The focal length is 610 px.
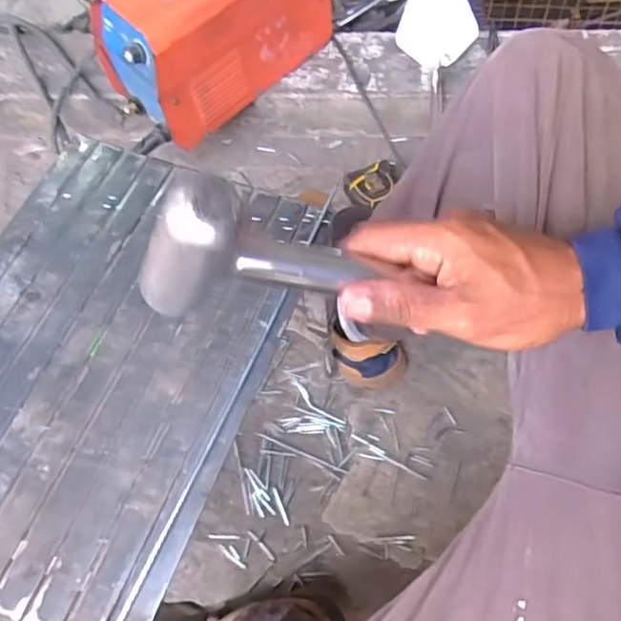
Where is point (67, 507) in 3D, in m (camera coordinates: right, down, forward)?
(-0.160, 0.130, 0.416)

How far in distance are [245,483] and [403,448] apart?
0.686ft

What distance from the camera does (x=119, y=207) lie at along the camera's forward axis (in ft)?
1.69

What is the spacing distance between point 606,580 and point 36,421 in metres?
0.37

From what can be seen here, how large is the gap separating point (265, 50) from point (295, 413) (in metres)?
0.53

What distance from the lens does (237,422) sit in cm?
43.7

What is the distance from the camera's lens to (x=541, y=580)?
334mm

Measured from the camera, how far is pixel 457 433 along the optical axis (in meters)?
0.81

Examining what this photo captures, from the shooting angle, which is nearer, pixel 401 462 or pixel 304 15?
pixel 401 462

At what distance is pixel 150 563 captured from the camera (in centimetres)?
40.0

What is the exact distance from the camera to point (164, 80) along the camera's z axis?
2.557 feet

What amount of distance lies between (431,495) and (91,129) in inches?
30.52

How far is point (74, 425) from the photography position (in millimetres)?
438

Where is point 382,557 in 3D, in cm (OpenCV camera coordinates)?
(8.9, 29.8, 75.0)

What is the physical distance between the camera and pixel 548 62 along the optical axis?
17.29 inches

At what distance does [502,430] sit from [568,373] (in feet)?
1.45

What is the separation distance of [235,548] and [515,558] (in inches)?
19.61

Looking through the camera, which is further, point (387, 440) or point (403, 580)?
point (387, 440)

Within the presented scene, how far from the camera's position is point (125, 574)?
398 millimetres

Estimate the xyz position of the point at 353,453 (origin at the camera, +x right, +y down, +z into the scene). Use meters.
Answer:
(0.057, 0.187, 0.806)

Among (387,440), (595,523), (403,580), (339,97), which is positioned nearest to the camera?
(595,523)

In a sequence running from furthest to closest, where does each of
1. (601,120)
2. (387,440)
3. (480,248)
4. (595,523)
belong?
(387,440)
(601,120)
(595,523)
(480,248)

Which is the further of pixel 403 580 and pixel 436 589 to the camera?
pixel 403 580
